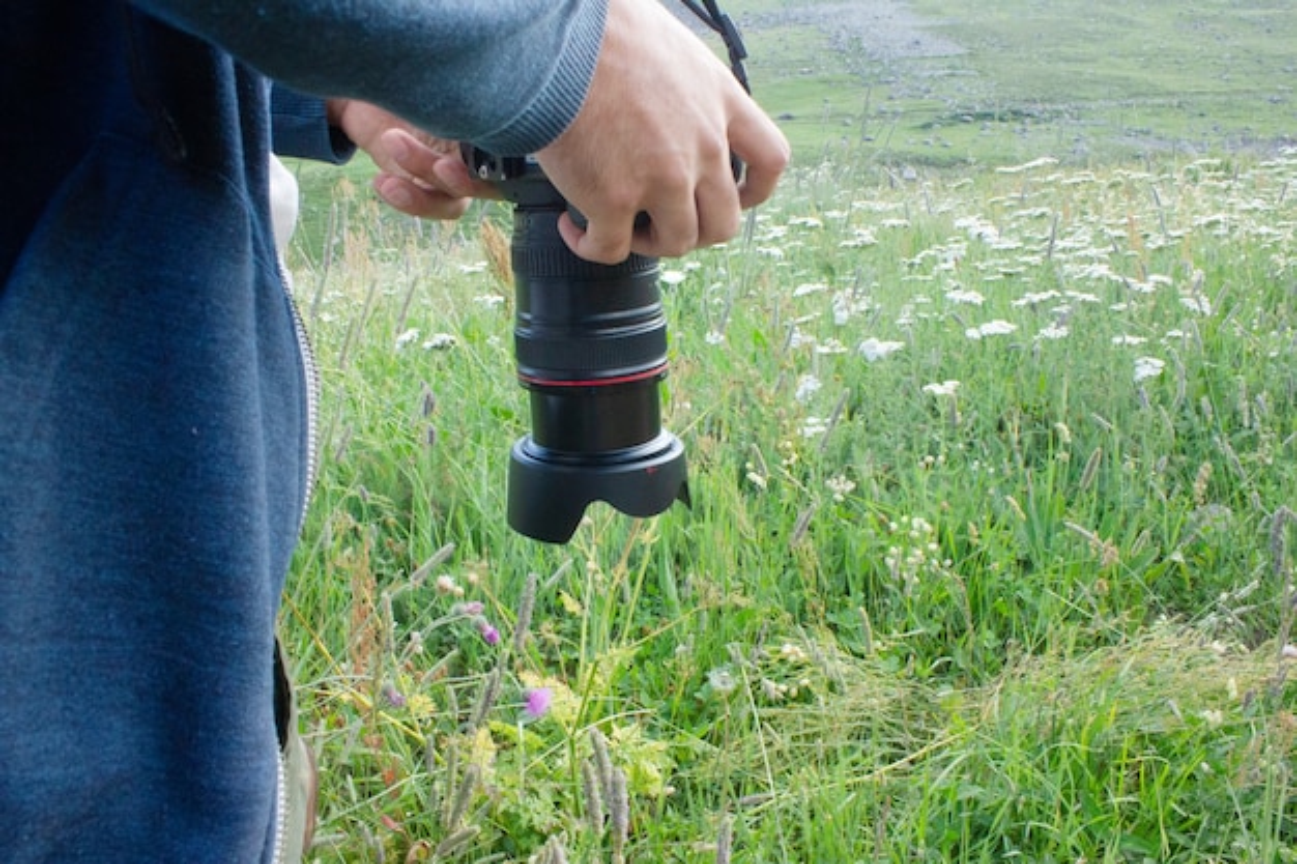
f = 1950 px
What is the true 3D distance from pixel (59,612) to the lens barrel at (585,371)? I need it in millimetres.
320 mm
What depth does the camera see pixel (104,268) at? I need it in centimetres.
68.1 cm
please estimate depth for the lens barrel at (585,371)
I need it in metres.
0.927 m
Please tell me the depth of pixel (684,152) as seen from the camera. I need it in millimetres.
743 mm
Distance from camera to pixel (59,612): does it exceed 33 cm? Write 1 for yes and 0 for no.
1
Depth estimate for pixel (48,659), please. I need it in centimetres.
67.4 cm
